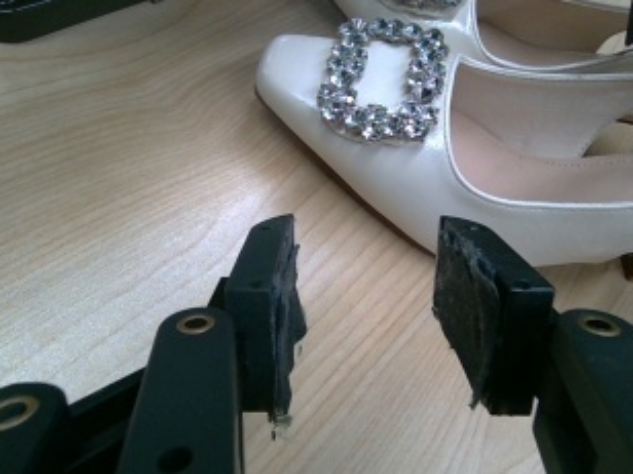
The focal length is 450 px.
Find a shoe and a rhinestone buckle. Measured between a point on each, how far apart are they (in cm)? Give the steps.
Shoe: at (471, 156), depth ≈ 19.2 cm
Rhinestone buckle: at (366, 124), depth ≈ 15.0 cm
Difference across the image ≈ 4.9 cm
Depth difference = 19.2 - 15.0 = 4.2 cm
Straight-line distance = √(difference across the image² + depth difference²) = √(4.9² + 4.2²) = 6.5 cm
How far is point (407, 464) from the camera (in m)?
0.147
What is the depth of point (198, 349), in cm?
6.6
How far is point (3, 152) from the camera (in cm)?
14.3
